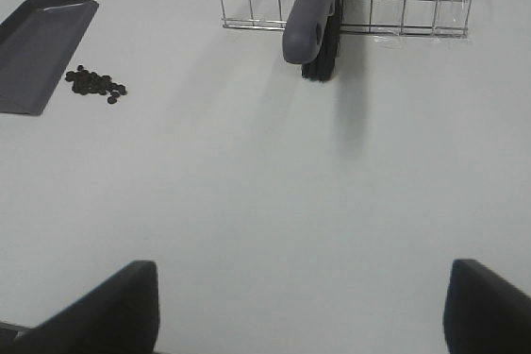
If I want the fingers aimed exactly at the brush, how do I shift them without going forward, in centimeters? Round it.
To line the gripper up with the brush, it should move 2 cm right and 6 cm up.
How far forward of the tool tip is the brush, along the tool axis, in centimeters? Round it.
The remaining forward travel before the fingers are even with the brush is 28 cm.
